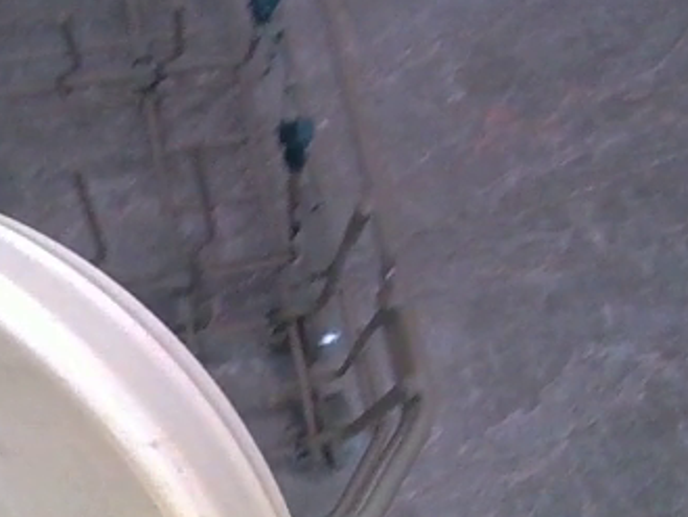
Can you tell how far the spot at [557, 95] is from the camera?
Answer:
Around 44.6 centimeters
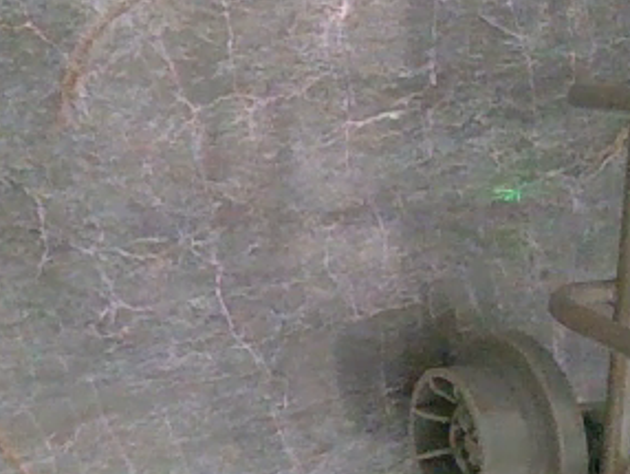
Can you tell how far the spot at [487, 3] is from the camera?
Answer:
Around 15.3 centimeters
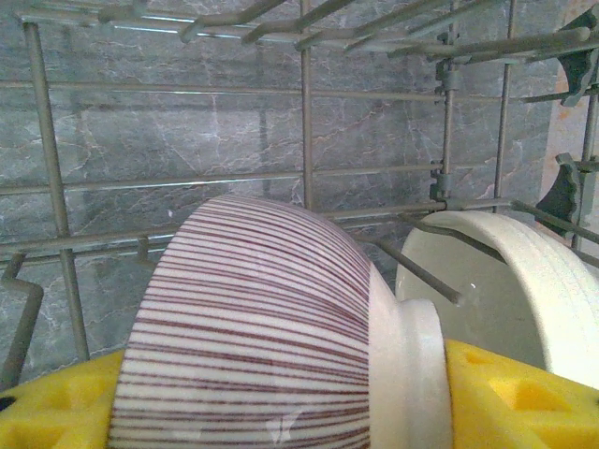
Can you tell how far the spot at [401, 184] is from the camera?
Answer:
Around 25.3 centimeters
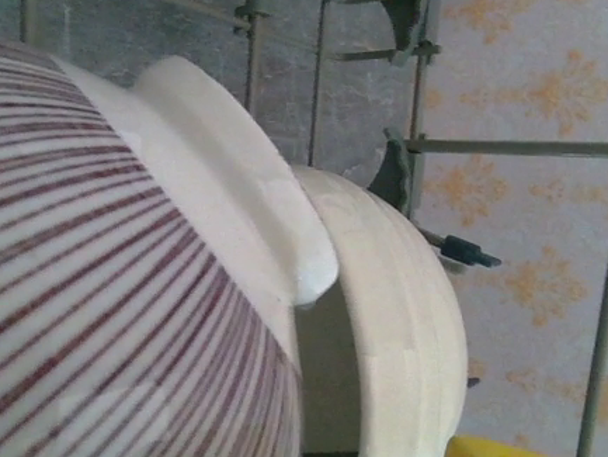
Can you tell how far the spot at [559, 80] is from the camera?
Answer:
Around 41.8 centimeters
